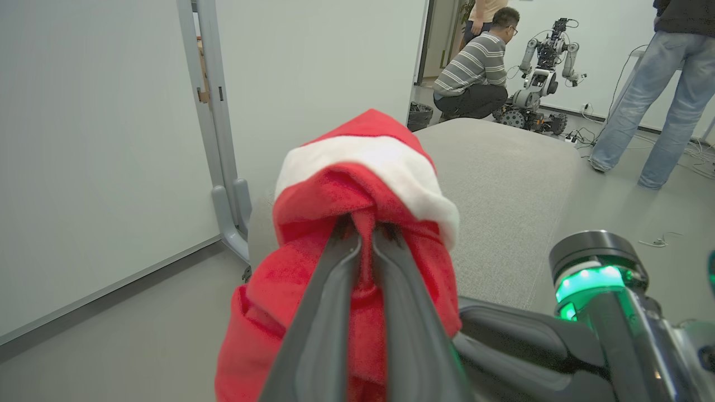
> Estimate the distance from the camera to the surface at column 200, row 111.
~66.9 cm.
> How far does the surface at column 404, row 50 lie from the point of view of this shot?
~123.7 cm.
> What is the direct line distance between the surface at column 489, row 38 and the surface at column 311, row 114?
~156.0 cm.
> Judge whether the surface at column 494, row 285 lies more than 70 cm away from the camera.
No.
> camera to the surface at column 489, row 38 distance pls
~182.0 cm.
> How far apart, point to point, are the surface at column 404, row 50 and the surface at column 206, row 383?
~135.0 cm.
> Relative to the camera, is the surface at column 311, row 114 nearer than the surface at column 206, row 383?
No.
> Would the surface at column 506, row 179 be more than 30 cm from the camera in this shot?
Yes.
